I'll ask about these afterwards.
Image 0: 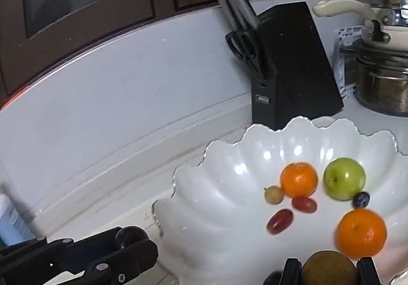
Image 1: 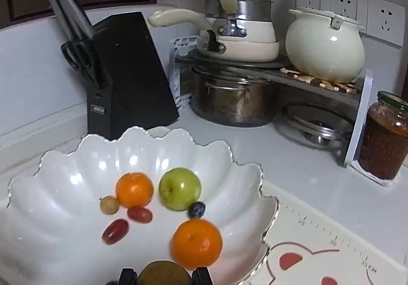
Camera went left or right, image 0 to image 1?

Right.

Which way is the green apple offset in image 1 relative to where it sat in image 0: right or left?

Left.

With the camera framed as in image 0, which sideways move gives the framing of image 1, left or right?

Right.

